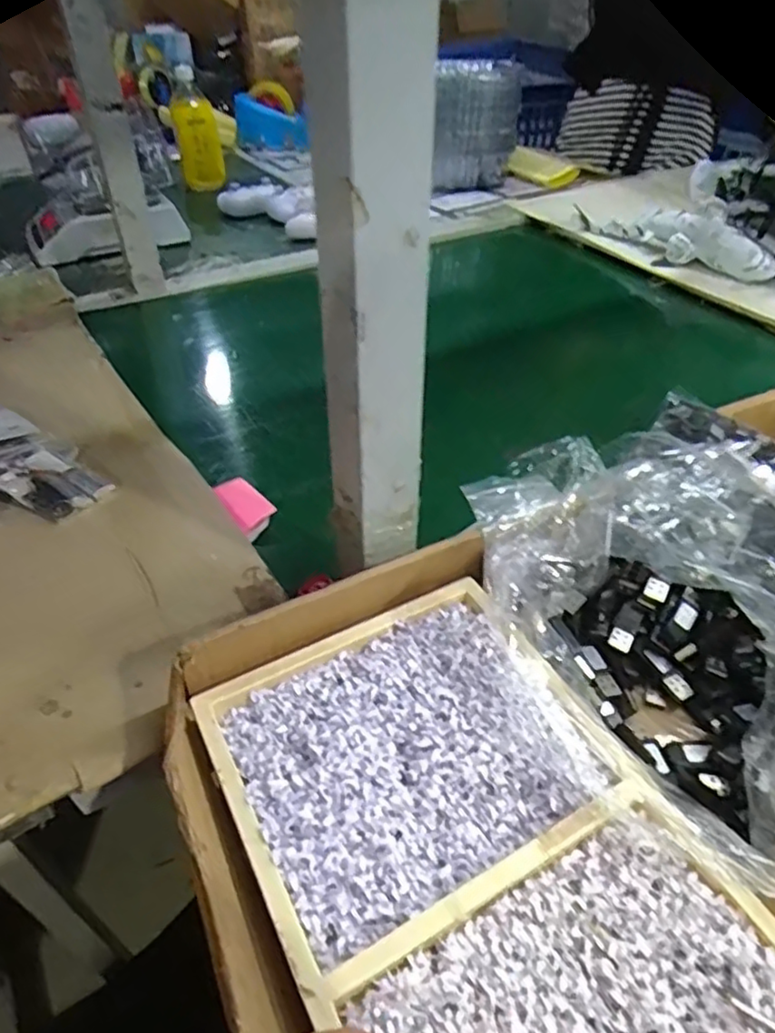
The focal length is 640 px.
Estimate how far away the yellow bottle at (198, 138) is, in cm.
121.7
